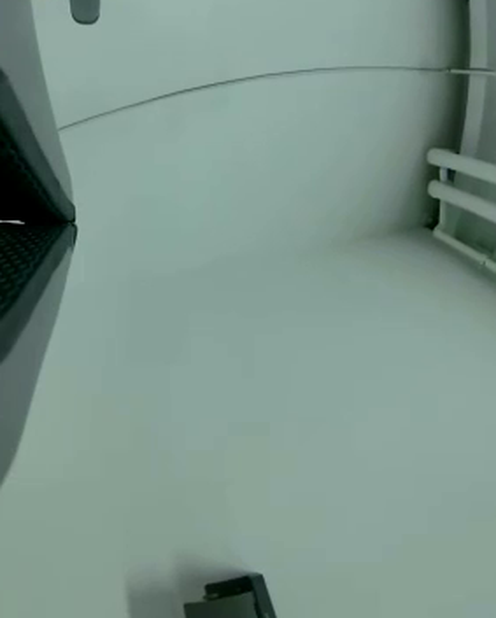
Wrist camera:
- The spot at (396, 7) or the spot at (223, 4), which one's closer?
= spot at (223, 4)
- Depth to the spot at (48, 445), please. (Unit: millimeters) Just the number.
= 583
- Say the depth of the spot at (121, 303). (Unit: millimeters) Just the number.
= 999
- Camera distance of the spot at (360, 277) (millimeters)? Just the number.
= 1210
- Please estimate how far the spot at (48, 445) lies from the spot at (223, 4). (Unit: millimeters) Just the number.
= 1468
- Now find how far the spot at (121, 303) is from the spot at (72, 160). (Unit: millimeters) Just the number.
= 585
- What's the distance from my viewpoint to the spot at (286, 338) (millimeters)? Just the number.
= 937
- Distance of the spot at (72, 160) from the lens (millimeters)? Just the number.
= 698
